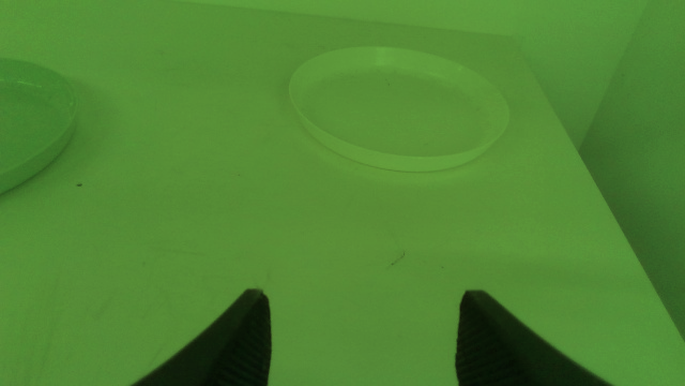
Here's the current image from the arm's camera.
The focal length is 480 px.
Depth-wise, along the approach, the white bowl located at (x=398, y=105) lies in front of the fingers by 34.1 cm.
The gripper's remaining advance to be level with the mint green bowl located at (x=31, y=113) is 27.3 cm.
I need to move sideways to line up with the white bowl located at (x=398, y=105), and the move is 4.3 cm to the right.
